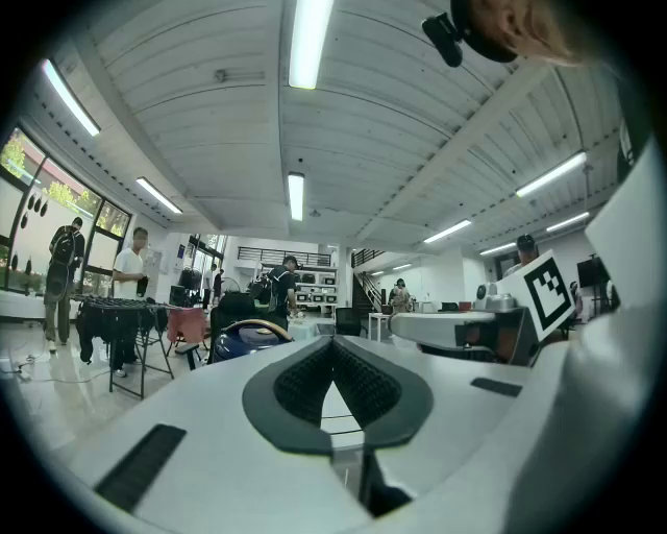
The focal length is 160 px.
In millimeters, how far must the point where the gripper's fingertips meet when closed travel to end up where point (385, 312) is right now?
3893

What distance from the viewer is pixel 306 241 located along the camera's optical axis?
4011 mm

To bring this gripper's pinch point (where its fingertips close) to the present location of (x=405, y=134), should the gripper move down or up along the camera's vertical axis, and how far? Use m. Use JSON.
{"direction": "up", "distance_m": 1.449}

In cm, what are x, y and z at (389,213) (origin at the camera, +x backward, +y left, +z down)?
(-277.2, -105.8, -90.4)

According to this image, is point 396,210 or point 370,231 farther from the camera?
point 370,231

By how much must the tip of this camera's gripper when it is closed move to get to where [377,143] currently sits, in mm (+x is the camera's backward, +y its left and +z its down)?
(-1413, -513, -1416)

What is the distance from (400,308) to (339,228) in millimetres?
2382

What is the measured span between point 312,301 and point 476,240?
474.6 cm

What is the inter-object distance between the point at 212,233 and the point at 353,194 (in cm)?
367.6

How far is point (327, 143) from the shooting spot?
5.140 ft

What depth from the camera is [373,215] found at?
3.108 meters

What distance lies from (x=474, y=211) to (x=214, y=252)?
7.139 m

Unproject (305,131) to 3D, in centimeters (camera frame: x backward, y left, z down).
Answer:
(-141.6, 29.0, -141.6)

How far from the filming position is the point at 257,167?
185.7 centimetres

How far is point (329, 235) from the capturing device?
13.667ft

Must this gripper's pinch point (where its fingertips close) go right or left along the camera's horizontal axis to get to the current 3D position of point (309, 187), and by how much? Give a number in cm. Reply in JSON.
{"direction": "left", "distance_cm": 38.3}

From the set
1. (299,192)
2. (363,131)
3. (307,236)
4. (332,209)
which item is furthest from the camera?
(307,236)

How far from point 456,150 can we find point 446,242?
3270 mm

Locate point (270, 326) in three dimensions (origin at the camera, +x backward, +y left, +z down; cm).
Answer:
(-47.4, 20.3, 21.4)

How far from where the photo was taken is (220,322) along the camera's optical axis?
3.788 ft

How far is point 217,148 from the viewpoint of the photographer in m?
1.445

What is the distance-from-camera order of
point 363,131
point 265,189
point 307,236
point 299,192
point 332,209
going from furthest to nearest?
point 307,236 > point 332,209 > point 265,189 > point 299,192 > point 363,131

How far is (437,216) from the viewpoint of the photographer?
288.2 cm

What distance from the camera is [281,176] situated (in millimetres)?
1847

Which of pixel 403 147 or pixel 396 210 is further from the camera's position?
pixel 396 210

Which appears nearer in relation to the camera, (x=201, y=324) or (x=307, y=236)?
(x=201, y=324)

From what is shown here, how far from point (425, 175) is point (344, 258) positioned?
8.707 feet
